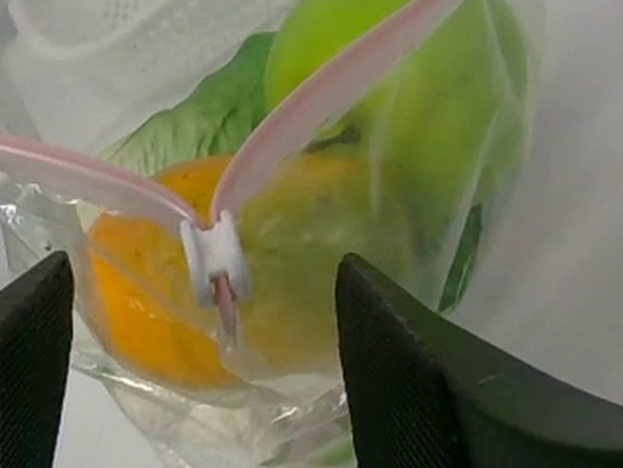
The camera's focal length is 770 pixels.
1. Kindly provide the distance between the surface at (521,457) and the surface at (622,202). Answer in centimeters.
About 34.6 cm.
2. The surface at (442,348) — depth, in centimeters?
10.6 cm, roughly.
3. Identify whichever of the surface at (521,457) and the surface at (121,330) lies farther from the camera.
The farther one is the surface at (121,330).
